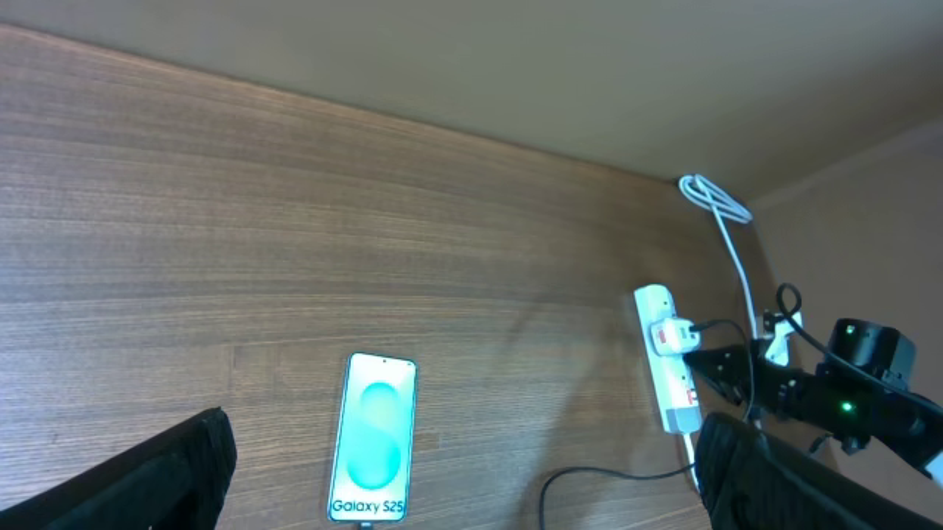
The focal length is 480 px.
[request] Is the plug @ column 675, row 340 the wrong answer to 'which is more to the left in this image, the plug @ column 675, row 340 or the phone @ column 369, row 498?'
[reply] Yes
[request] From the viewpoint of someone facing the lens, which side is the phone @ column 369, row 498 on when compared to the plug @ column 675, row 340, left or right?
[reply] Right
